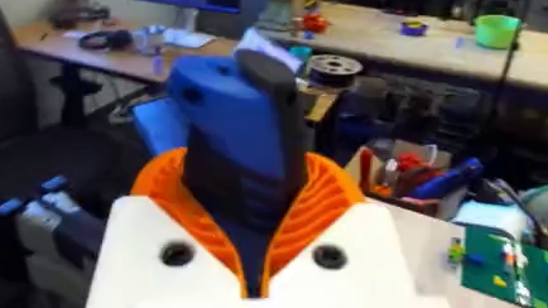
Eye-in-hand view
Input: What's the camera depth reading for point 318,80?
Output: 1.77 meters
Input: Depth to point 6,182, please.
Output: 1.63 meters
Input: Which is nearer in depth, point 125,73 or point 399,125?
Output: Point 125,73
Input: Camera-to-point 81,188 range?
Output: 1.69 meters
